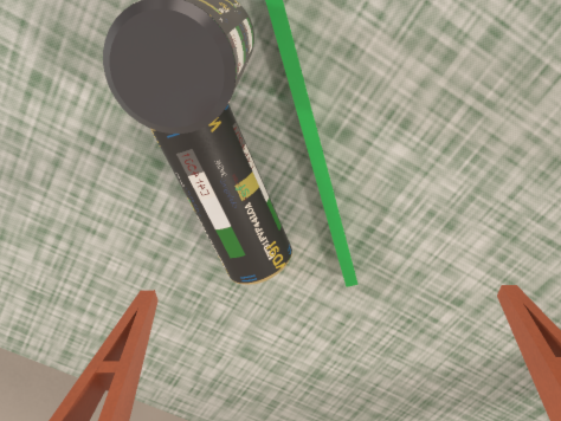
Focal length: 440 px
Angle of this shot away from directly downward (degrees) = 27
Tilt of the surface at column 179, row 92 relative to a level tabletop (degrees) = 0
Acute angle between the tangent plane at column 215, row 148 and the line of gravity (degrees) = 61
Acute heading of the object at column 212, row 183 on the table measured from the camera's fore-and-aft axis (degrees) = 22
